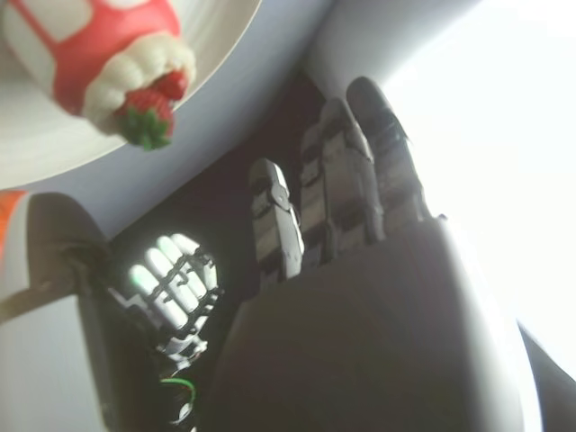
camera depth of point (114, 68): 12.3cm.
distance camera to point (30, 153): 18.2cm.
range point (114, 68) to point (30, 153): 11.2cm.
